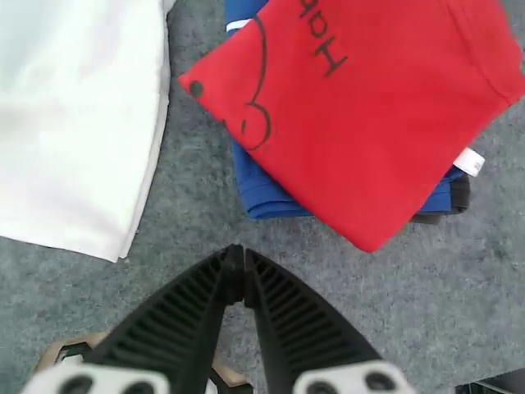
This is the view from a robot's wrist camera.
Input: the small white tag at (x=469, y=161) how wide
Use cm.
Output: 1.6 cm
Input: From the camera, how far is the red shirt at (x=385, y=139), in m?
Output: 0.213 m
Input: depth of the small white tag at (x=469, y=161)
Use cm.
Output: 22.2 cm
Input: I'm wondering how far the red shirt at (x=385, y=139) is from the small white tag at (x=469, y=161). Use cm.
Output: 5.5 cm
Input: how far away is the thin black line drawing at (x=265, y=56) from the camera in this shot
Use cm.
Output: 19.9 cm
